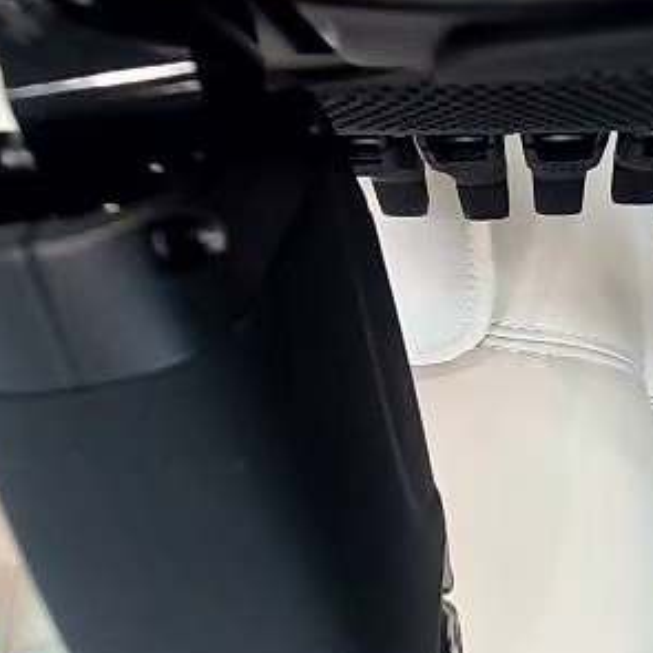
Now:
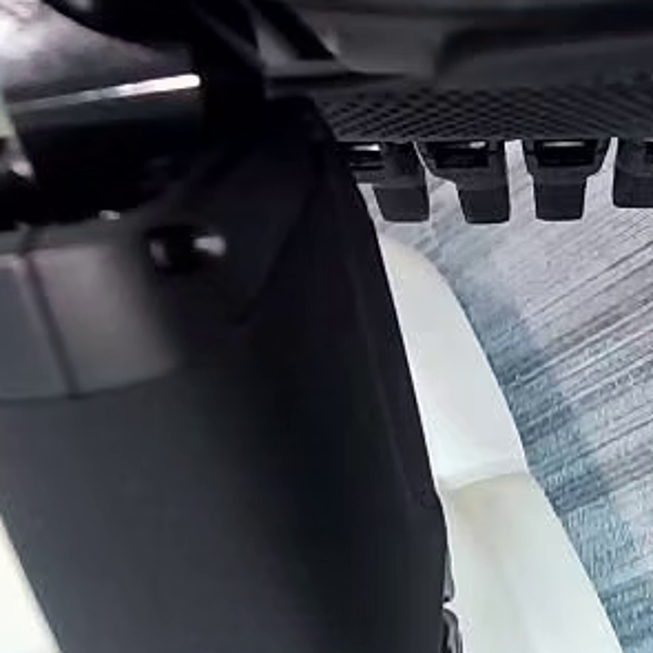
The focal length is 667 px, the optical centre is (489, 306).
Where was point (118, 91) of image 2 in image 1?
moved
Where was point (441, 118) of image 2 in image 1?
on the gripper
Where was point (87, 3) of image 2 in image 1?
on the gripper
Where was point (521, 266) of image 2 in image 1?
out of view
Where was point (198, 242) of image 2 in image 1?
on the gripper
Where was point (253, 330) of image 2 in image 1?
on the gripper
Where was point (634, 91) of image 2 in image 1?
on the gripper
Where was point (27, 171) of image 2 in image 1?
on the gripper
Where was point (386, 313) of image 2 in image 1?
on the gripper
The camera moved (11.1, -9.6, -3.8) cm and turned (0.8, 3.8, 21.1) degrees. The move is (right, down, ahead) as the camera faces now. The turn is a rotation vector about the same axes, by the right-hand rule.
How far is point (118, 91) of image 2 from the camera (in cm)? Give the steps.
Match in image 1: it moved, so can't triangulate
Depth ≈ 4.6 cm
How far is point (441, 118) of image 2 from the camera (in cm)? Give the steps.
Match in image 1: it moves with the camera, so can't triangulate
Depth ≈ 6.9 cm
